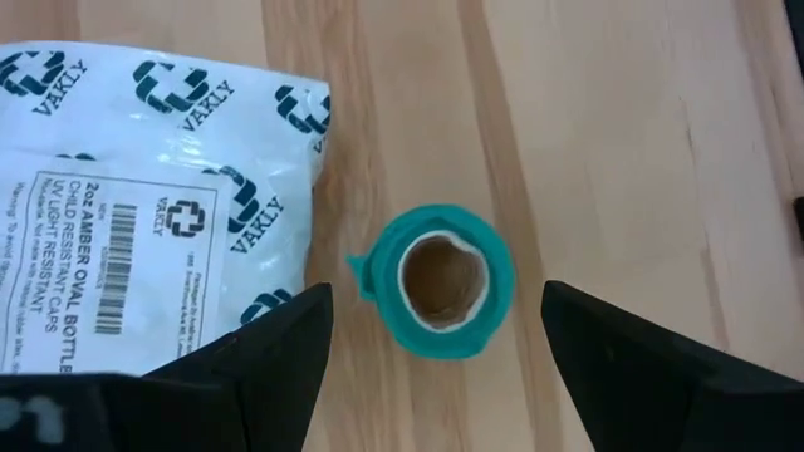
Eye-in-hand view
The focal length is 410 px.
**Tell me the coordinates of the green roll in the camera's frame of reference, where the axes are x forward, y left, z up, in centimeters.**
(12.7, -1.2, 0.2)

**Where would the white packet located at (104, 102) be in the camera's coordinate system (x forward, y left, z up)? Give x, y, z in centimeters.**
(13.6, 10.2, 4.3)

